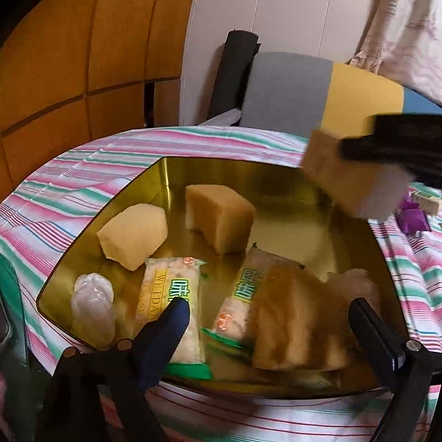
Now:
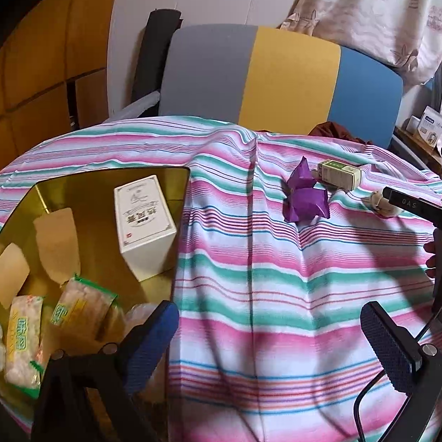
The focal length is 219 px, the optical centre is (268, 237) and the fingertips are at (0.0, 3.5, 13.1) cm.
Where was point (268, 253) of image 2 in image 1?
[403, 250]
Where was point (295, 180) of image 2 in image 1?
[403, 203]
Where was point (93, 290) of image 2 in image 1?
[286, 259]
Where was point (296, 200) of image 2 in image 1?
[406, 218]
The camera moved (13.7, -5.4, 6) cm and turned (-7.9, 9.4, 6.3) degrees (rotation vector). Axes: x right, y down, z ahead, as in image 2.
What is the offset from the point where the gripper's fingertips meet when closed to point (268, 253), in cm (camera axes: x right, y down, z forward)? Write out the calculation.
Match in image 1: (403, 250)
Lens distortion: too large to triangulate
Depth ≈ 22.1 cm
Right of the camera = (x - centre x) × depth / focal length = (268 - 268) × 22.1 / 219 = 0.0 cm
Down from the camera = (y - centre y) × depth / focal length = (253 - 237) × 22.1 / 219 = 1.6 cm
From the fingertips = (right, down, depth) - fingertips = (0.0, 1.6, 22.1) - (0.0, 3.5, 13.1) = (0.0, -1.9, 9.0) cm
Between the fingers? no
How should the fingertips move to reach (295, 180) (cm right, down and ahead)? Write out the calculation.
Match in image 1: (403, 203)
Lens distortion: too large to triangulate
Depth ≈ 30.1 cm
Right of the camera ≈ 3.8 cm
Down from the camera ≈ -8.1 cm
From the fingertips = (right, down, depth) - fingertips = (3.8, -8.1, 30.1) - (0.0, 3.5, 13.1) = (3.8, -11.6, 17.0) cm
Between the fingers? no
